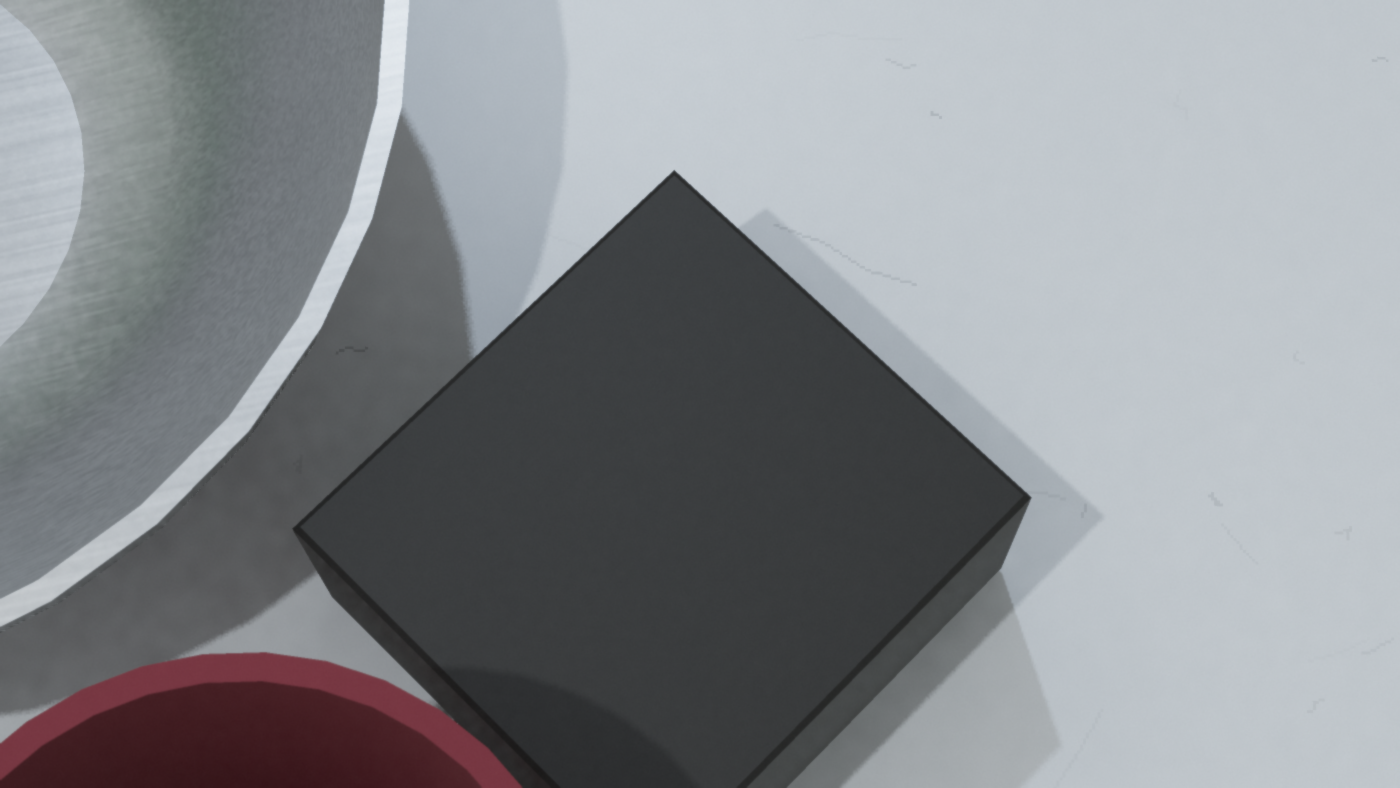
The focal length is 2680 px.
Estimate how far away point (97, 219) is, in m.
0.378
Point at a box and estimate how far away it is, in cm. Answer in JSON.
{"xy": [665, 521], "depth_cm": 33.0}
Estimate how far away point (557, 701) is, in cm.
32.3
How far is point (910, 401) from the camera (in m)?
0.334
